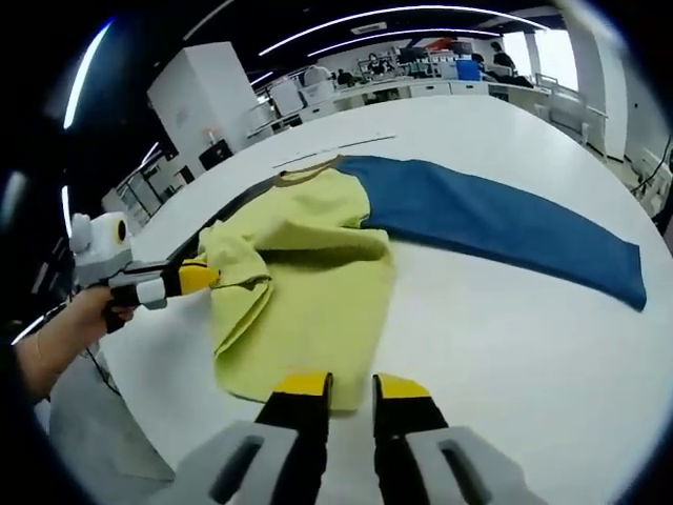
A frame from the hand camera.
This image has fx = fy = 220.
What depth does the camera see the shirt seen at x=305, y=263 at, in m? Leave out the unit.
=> 0.197
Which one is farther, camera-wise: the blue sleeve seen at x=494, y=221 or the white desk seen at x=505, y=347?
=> blue sleeve
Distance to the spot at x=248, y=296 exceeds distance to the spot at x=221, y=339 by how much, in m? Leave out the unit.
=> 0.028
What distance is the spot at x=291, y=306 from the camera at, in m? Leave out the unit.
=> 0.171
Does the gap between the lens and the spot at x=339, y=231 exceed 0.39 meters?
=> No.
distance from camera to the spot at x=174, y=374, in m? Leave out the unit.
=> 0.169
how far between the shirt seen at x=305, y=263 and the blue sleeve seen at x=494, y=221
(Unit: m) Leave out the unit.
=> 0.177
